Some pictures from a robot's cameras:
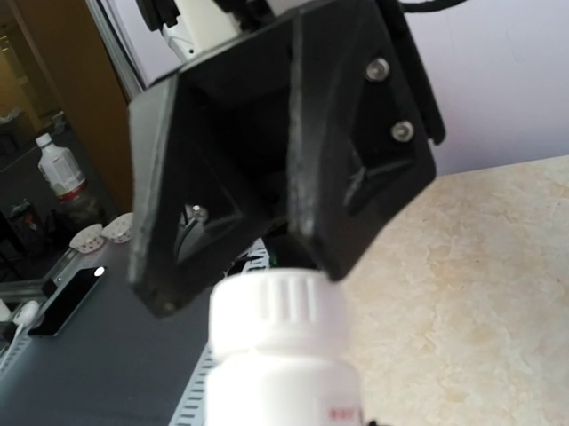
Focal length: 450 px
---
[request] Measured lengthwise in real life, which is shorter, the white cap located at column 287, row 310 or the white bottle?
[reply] the white cap
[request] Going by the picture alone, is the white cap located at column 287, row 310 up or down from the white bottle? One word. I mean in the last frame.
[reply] down
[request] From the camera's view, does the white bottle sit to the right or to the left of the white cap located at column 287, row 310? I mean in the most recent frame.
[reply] left
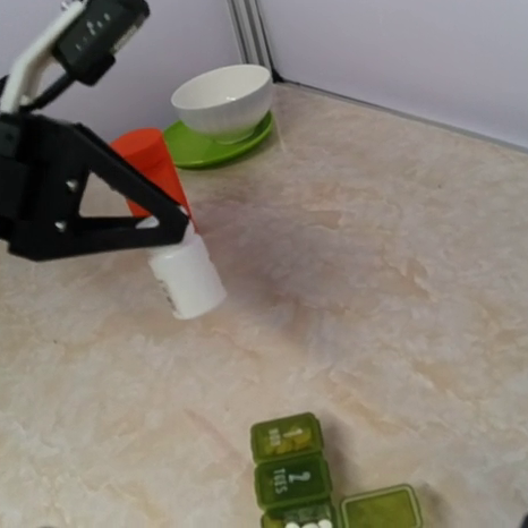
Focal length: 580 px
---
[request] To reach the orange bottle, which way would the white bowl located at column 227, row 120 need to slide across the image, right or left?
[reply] left
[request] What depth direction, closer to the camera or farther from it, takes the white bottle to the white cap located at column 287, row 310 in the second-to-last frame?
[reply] closer
